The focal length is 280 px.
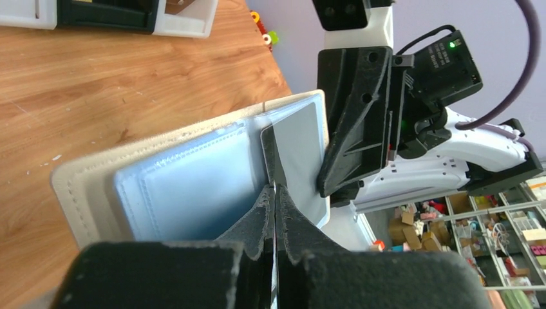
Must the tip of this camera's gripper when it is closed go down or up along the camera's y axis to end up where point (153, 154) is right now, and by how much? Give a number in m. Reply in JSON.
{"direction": "up", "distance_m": 0.018}

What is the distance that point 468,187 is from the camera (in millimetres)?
494

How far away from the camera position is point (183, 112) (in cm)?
41.5

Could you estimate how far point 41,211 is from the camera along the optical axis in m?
0.242

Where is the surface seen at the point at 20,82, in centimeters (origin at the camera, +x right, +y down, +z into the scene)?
(-24.1, -7.0, 25.8)

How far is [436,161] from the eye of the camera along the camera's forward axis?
49.0cm

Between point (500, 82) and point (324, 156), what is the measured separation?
2.159 feet

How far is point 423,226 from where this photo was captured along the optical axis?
4.460 metres

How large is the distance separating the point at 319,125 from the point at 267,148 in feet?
0.173

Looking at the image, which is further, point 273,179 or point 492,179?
point 492,179

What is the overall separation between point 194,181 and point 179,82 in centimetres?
36.5

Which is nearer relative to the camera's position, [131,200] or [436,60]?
[131,200]

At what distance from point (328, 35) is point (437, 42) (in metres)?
0.112

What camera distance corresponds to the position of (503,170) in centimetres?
44.6

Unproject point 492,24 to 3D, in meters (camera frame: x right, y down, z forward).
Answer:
(0.455, -0.281, 0.583)

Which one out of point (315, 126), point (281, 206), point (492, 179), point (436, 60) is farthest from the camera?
point (492, 179)

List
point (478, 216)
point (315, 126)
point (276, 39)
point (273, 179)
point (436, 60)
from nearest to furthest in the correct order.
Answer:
point (273, 179) → point (315, 126) → point (436, 60) → point (276, 39) → point (478, 216)

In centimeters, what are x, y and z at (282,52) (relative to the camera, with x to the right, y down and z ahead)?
(1.2, -29.4, 77.9)

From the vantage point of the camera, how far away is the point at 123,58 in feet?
1.173

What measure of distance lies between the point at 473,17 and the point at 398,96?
54.0 cm

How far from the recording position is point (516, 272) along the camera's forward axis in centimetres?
378.7

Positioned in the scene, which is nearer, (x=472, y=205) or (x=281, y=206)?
(x=281, y=206)

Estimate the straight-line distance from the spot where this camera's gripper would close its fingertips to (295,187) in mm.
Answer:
20

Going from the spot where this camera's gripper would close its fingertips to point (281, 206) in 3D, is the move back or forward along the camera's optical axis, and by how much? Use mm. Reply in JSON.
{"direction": "back", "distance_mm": 40}

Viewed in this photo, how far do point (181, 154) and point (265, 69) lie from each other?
0.616 meters

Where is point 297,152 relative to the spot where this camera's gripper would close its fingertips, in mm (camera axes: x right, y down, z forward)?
(12, -20, 12)

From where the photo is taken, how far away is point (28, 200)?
237 mm
